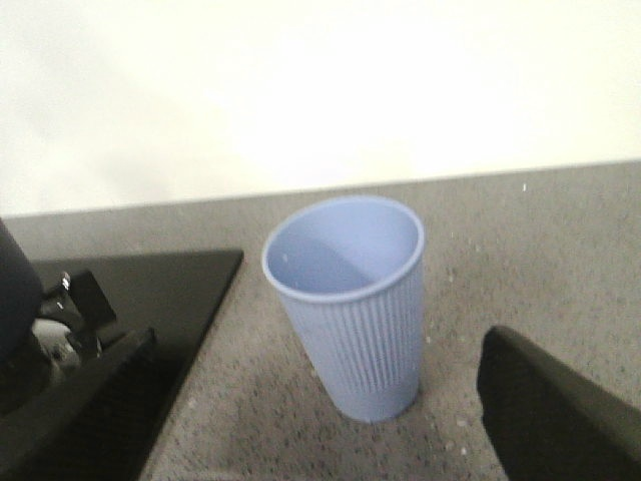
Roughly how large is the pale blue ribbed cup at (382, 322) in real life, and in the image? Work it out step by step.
Physical span ~ 11.9 cm
Edges: (319, 203), (417, 389)
Span in pixels = sqrt((417 - 319)**2 + (389 - 203)**2) = 210 px
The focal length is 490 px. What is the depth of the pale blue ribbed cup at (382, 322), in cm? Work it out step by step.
Distance from the camera = focal length * physical span / span in pixels = 490 * 11.9 / 210 = 27.8 cm
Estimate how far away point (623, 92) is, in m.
0.41
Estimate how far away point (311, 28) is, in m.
0.42
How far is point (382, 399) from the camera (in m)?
0.26
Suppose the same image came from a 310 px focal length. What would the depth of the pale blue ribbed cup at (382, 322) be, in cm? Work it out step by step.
Distance from the camera = focal length * physical span / span in pixels = 310 * 11.9 / 210 = 17.6 cm
